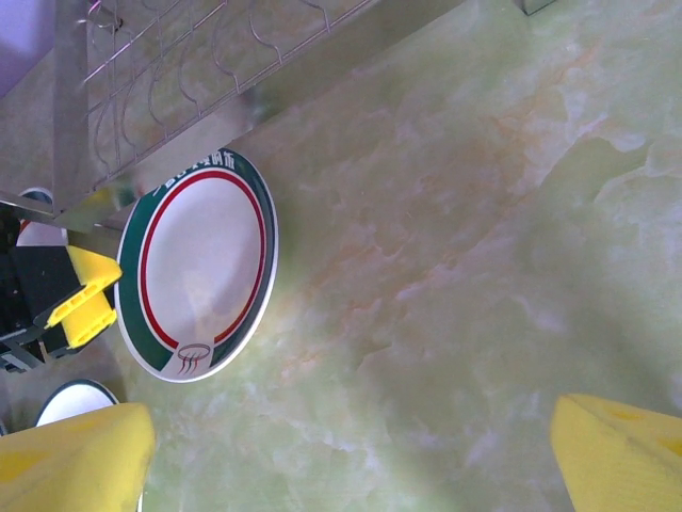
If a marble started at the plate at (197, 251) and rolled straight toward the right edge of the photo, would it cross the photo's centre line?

yes

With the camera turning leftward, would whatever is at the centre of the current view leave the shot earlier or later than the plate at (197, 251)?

earlier

